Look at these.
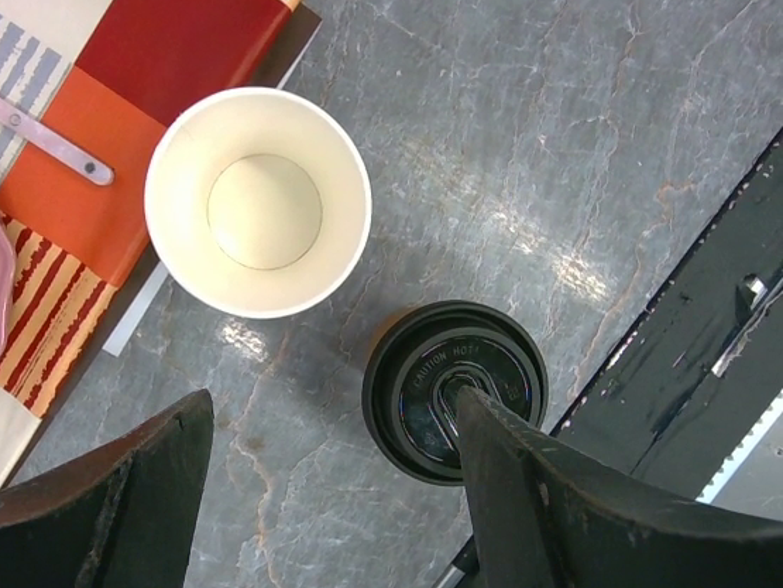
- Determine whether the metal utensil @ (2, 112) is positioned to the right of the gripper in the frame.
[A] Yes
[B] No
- [B]
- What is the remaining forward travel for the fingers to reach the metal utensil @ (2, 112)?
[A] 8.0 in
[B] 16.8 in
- [A]
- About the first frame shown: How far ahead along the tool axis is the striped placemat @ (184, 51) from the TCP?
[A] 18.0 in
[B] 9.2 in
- [B]
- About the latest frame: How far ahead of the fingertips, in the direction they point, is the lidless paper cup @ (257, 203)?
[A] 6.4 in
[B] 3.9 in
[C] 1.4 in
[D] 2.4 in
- [A]
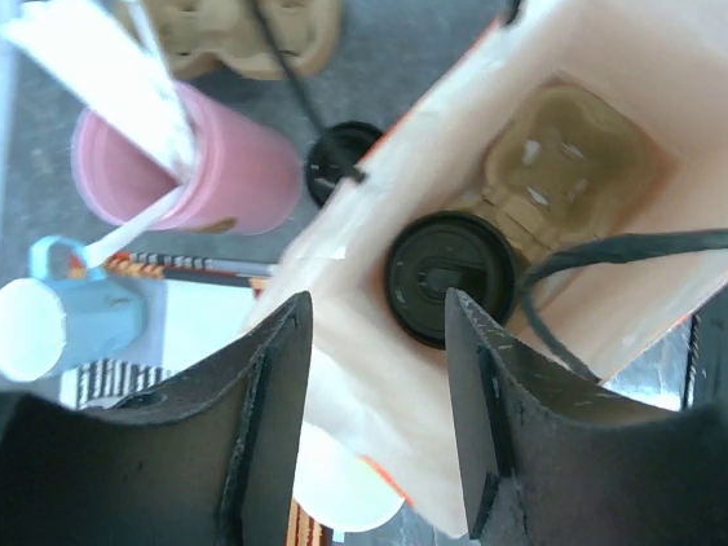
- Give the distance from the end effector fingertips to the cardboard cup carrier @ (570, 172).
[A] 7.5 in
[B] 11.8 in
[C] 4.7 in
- [B]
